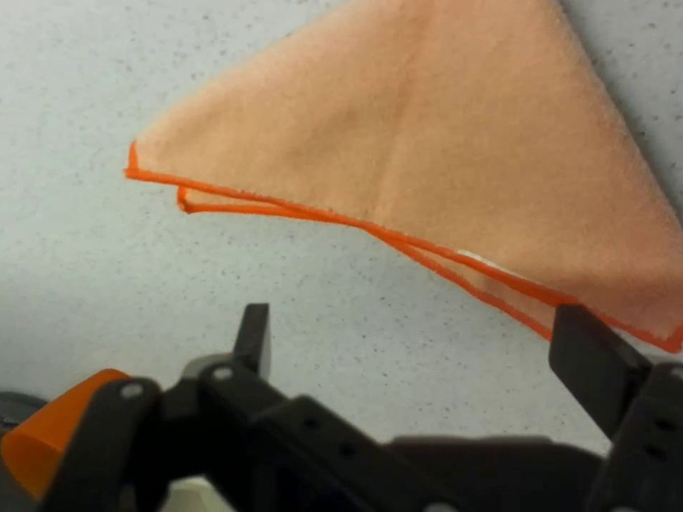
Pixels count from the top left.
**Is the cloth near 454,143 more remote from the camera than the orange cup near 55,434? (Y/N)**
N

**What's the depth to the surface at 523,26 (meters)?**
about 0.202 meters

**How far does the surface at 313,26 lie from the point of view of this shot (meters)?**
about 0.227 meters

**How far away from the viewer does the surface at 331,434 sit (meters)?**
about 0.089 meters

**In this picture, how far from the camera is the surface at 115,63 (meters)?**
about 0.266 meters

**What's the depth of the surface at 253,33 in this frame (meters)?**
about 0.238 meters

